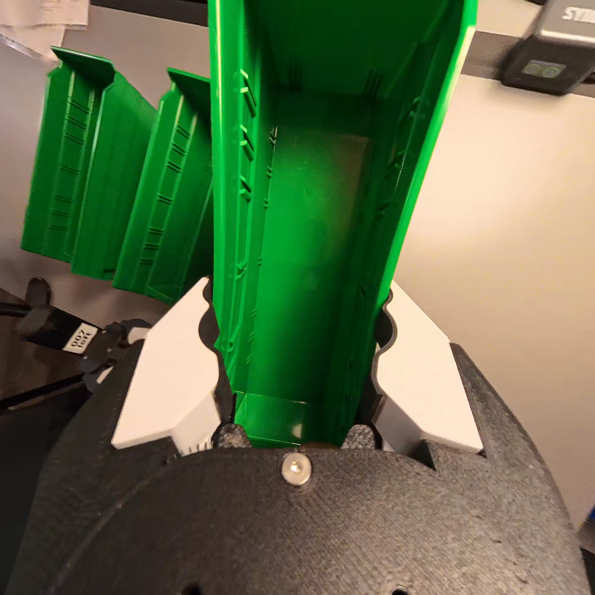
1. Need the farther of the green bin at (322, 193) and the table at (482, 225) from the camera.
table
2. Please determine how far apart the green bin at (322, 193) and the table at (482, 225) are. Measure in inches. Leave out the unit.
9.8
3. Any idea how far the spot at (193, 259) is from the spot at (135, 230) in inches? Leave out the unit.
3.8
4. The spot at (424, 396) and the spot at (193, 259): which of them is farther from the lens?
spot at (193, 259)
